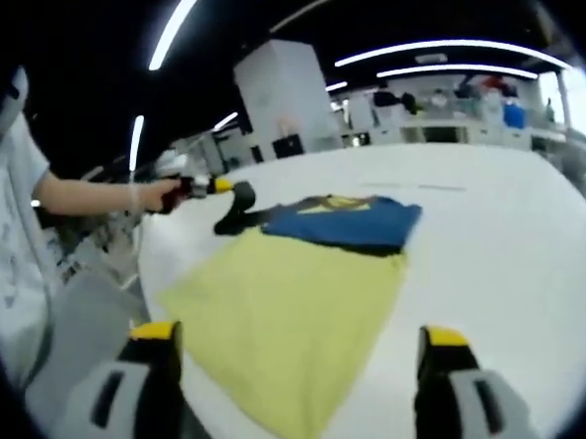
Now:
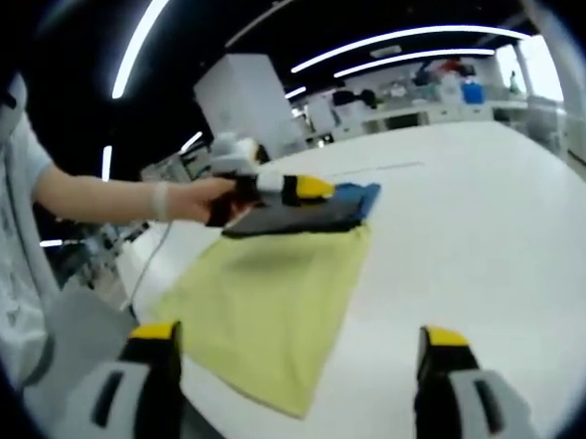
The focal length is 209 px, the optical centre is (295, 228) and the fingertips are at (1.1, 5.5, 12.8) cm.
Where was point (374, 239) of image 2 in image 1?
[411, 269]
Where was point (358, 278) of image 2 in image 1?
[392, 311]
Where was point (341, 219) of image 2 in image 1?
[378, 240]
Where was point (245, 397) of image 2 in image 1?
[253, 420]
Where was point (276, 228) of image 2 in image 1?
[307, 236]
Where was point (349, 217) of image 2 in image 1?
[387, 239]
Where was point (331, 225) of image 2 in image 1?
[367, 246]
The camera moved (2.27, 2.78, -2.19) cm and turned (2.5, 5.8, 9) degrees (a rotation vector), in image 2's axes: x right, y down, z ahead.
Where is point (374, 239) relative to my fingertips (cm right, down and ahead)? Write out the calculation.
Same point in image 1: (411, 269)
Lens distortion: too large to triangulate
Estimated depth: about 26.3 cm
Right of the camera: about 10.5 cm
Down from the camera: about 1.5 cm
Offset = (right, down, depth) - fingertips = (10.5, 1.5, 26.3) - (1.1, 5.5, 12.8) = (9.4, -4.0, 13.5) cm
Is that point where the fingertips would close? no
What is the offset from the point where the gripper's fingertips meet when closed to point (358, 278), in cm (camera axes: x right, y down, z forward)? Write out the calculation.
Same point in image 1: (392, 311)
Lens distortion: too large to triangulate
Estimated depth: about 21.7 cm
Right of the camera: about 6.8 cm
Down from the camera: about 5.5 cm
Offset = (right, down, depth) - fingertips = (6.8, 5.5, 21.7) - (1.1, 5.5, 12.8) = (5.7, 0.0, 8.9) cm
Is that point where the fingertips would close? no
